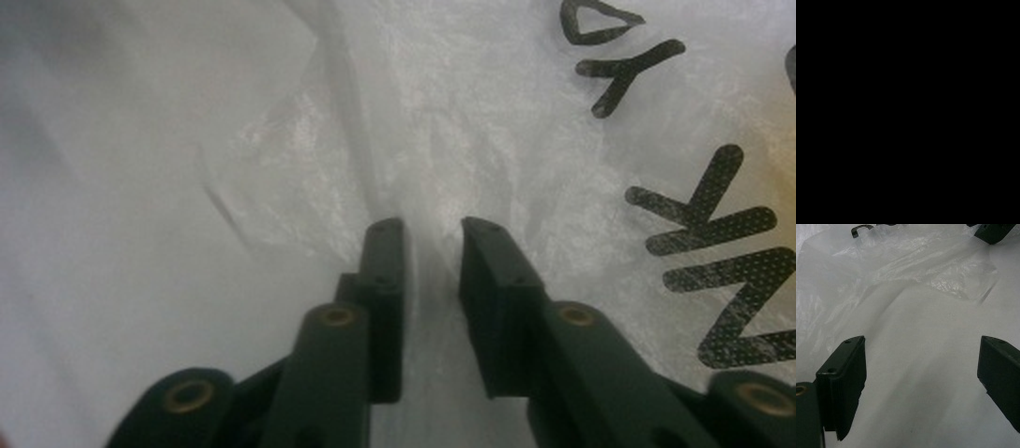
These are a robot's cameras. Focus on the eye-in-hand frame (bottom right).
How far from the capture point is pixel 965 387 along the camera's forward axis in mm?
131

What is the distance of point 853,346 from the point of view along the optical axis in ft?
0.286

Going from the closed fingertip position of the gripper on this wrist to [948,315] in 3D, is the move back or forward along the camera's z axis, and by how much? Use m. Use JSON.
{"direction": "forward", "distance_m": 0.044}

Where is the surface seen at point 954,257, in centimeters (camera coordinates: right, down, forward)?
(4.2, -7.2, 18.5)

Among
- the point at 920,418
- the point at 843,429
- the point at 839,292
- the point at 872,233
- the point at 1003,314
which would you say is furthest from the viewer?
the point at 872,233

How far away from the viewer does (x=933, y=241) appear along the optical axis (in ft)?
0.647

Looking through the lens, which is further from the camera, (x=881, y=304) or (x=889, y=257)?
(x=889, y=257)

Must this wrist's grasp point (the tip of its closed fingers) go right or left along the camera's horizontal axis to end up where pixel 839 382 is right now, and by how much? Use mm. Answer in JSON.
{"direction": "left", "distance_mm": 31}

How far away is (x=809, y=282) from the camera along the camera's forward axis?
7.35 inches

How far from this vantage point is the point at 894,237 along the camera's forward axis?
0.670 feet

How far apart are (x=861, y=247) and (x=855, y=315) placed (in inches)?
3.11

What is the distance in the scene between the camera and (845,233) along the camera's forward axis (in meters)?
0.215

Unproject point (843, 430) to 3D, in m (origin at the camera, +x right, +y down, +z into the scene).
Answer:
(-0.023, 0.033, 0.070)

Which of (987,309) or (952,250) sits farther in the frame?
(952,250)

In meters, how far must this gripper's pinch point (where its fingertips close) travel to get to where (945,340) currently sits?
0.040

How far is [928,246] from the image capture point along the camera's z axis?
0.639ft

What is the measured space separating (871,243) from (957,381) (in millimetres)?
158

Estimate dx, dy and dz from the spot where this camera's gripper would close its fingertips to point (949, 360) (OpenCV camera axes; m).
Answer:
(0.020, 0.010, 0.027)

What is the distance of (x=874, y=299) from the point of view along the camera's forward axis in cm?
17.2

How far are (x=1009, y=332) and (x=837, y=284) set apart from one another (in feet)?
0.487

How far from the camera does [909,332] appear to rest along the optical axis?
155 mm

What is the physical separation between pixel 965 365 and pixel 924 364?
2.8 cm

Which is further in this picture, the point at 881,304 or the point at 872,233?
the point at 872,233

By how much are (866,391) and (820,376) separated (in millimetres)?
72

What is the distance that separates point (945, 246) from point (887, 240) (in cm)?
5.8

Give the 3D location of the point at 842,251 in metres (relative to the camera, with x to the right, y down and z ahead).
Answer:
(-0.066, -0.085, 0.201)

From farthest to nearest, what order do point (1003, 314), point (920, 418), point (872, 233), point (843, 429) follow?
point (872, 233), point (1003, 314), point (920, 418), point (843, 429)
